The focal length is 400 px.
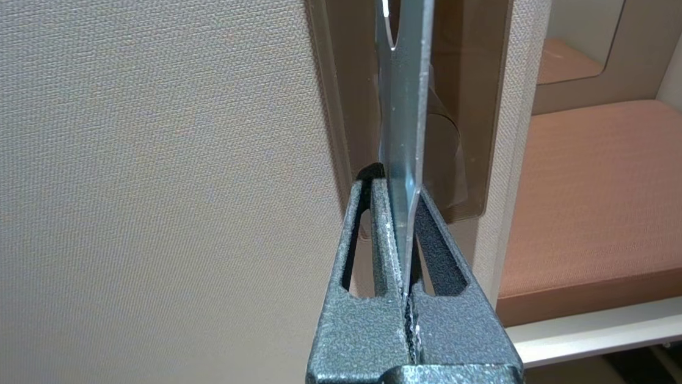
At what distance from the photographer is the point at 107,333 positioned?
24.9cm

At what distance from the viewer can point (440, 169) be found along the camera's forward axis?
0.181 meters

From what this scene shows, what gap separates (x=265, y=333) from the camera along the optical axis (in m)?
0.273

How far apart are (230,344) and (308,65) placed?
20.3cm

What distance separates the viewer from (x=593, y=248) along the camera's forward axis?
0.586 metres

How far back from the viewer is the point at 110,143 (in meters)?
0.174

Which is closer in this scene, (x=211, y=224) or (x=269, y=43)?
(x=269, y=43)

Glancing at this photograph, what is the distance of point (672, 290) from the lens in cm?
58.4

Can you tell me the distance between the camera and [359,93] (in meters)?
0.154

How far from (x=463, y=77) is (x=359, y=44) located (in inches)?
1.75

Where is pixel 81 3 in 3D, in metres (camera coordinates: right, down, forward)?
(-0.092, -0.067, 0.142)

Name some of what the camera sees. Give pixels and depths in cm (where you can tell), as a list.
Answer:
- brown-grey plate [473, 91]: 16.0 cm
- door [143, 181]: 18.8 cm
- sign [404, 91]

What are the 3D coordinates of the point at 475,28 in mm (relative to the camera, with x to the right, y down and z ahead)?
(50, -60, 144)

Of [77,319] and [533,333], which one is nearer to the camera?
[77,319]

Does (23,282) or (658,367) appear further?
(658,367)

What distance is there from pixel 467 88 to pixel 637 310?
2.075 feet

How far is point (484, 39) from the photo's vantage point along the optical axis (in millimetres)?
147

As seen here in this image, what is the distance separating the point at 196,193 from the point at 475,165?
13.5 centimetres
